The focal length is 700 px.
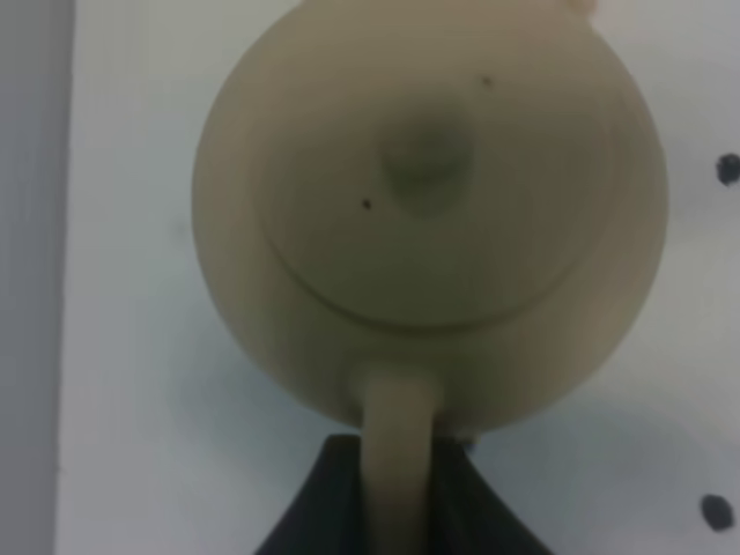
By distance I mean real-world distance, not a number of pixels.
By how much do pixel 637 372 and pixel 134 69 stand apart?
0.238 meters

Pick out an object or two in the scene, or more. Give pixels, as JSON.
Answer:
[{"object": "brown teapot", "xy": [428, 207]}]

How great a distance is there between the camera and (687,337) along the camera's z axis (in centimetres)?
19.8

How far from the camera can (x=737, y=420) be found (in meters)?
0.190

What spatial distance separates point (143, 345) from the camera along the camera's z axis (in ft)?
0.972

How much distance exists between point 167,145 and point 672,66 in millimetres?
195

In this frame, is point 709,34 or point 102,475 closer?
point 709,34

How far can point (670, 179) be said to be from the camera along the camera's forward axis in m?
0.202

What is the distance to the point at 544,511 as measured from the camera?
0.721 feet

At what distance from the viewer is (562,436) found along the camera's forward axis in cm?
21.7

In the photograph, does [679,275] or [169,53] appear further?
[169,53]

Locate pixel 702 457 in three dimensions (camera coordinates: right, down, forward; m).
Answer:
(0.092, 0.050, 0.195)

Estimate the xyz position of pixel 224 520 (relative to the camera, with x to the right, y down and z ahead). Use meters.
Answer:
(-0.055, 0.094, 0.270)

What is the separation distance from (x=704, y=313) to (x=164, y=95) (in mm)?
224

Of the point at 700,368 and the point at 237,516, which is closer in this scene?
the point at 700,368

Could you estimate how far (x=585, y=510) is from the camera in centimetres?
21.3

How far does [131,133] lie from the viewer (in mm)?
308
